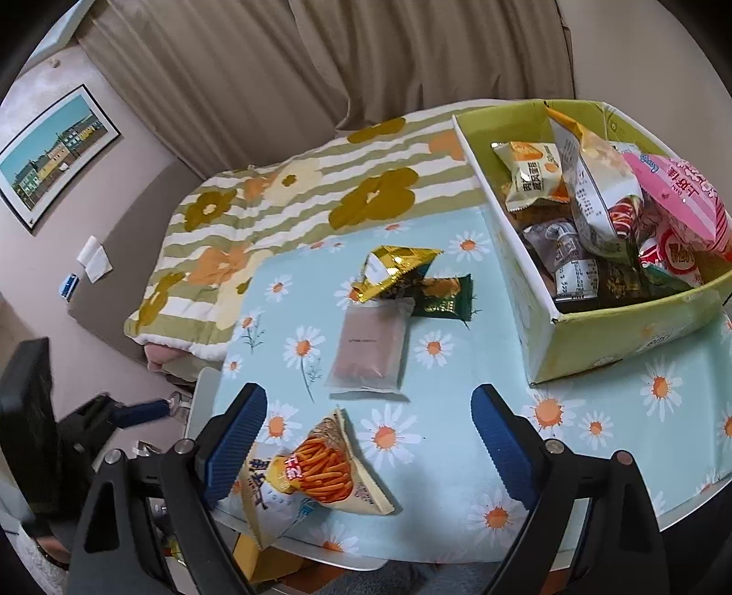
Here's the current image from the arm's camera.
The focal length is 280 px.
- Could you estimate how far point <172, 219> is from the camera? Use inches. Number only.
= 44.2
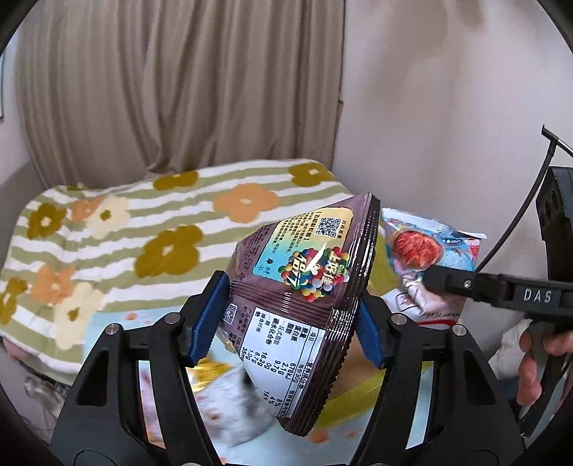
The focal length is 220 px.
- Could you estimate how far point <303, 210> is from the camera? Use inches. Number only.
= 37.0
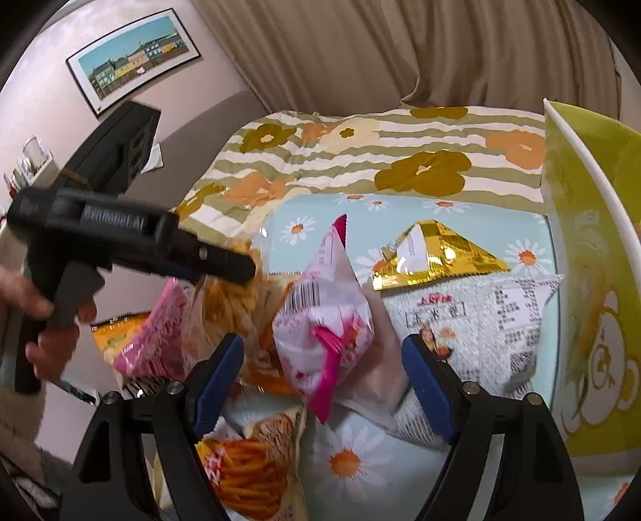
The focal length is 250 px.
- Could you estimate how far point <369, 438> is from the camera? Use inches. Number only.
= 5.8
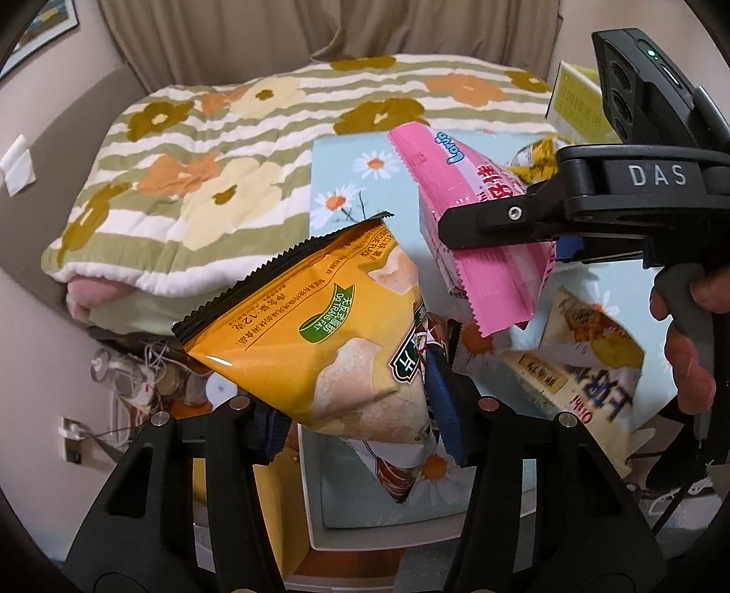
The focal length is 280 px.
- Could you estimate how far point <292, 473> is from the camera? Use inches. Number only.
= 21.8
